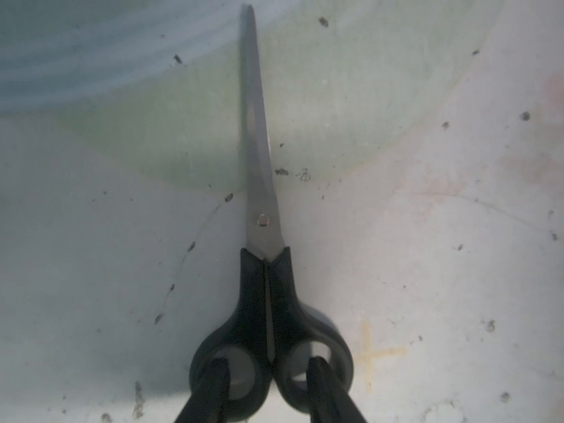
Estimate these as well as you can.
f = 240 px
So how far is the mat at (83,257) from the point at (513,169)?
16.7 cm
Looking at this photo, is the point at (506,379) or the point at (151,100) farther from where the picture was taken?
The point at (506,379)
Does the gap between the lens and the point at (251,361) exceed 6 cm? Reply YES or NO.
YES
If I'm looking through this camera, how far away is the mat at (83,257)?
8.3 cm
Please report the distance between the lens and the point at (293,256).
9.1 cm
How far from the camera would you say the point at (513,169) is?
9.8 cm
